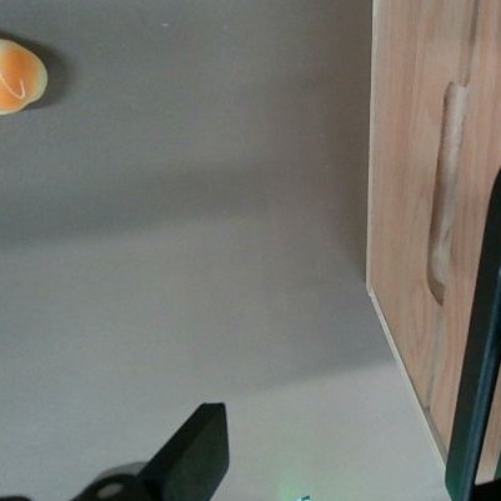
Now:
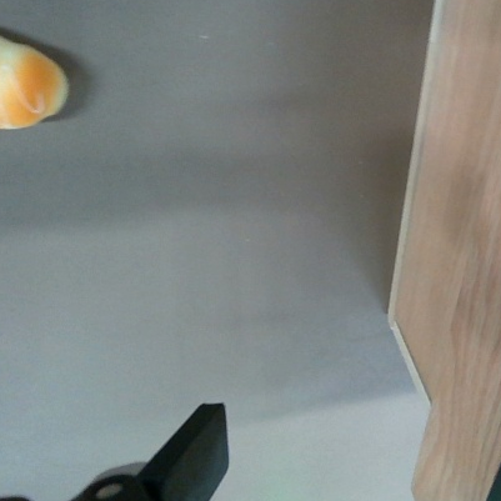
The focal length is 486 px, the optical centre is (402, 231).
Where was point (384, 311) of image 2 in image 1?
[362, 280]
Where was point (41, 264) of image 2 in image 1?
[41, 243]
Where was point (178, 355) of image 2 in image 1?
[172, 328]
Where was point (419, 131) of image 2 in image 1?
[374, 102]
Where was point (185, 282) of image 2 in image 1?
[172, 257]
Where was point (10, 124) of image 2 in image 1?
[0, 110]
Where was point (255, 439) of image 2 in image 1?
[254, 410]
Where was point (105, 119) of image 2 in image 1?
[85, 105]
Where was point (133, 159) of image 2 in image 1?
[113, 141]
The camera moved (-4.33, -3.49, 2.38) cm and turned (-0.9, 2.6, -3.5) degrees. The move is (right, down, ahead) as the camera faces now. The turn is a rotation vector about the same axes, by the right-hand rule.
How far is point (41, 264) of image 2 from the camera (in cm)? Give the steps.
Same point in image 1: (41, 243)
Lens distortion: small
With the camera's turn undone = (41, 243) rotated by (0.9, -2.6, 3.5) degrees = (6, 212)
Shift in y = 212 − 264 = -52 px
Pixels from centre = 212 − 231 = -19 px
Depth = (focal length × move down − pixels from centre × move ahead) ÷ shift = (486 × (-3.49) − (-19) × 2.38) ÷ (-52) = (-1696.14 − (-45.22)) ÷ (-52) = -1650.92 ÷ (-52) = 31.7 cm
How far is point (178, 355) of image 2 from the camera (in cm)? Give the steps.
Same point in image 1: (172, 328)
Lens distortion: small
With the camera's turn undone = (172, 328) rotated by (0.9, -2.6, 3.5) degrees = (140, 307)
Shift in y = 307 − 355 = -48 px
Pixels from centre = 307 − 231 = 76 px
Depth = (focal length × move down − pixels from centre × move ahead) ÷ shift = (486 × (-3.49) − 76 × 2.38) ÷ (-48) = (-1696.14 − 180.88) ÷ (-48) = -1877.02 ÷ (-48) = 39.1 cm
